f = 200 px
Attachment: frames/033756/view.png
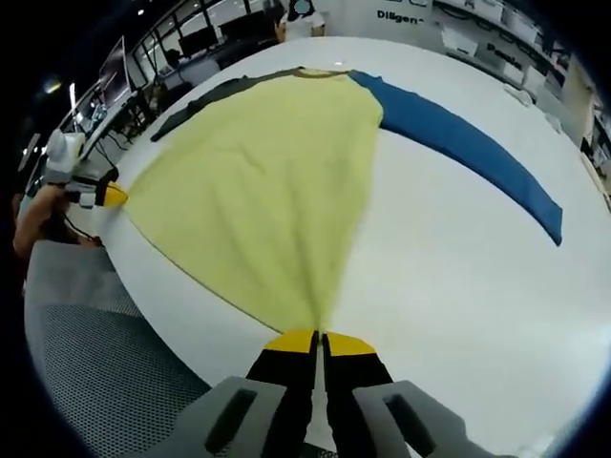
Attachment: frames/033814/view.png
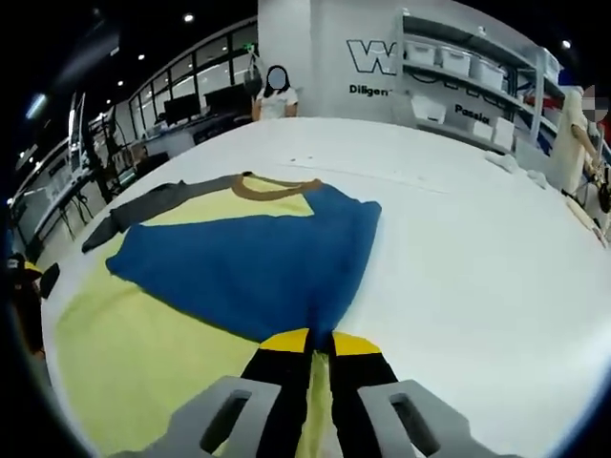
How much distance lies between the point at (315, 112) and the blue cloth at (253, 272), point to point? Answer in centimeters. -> A string stretched from the point at (315, 112) to the blue cloth at (253, 272) would measure 259.5 cm.
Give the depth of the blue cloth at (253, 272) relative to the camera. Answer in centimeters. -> From the lens, the blue cloth at (253, 272) is about 14.5 cm away.
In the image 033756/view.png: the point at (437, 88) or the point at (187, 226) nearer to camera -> Comparing how far the point at (437, 88) and the point at (187, 226) are from the camera, the nearer is the point at (187, 226).
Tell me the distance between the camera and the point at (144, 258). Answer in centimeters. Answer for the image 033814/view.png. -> From the look of it, the point at (144, 258) is 15.2 cm from the camera.
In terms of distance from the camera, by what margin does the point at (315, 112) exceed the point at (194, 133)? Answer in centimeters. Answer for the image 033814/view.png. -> Taking the point at (194, 133) as the reference, the point at (315, 112) is farther away by 67.0 cm.
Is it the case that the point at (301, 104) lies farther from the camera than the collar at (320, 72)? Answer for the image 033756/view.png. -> no
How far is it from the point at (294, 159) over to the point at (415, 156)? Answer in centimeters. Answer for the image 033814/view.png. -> Between the point at (294, 159) and the point at (415, 156), the distance is 26.9 cm.
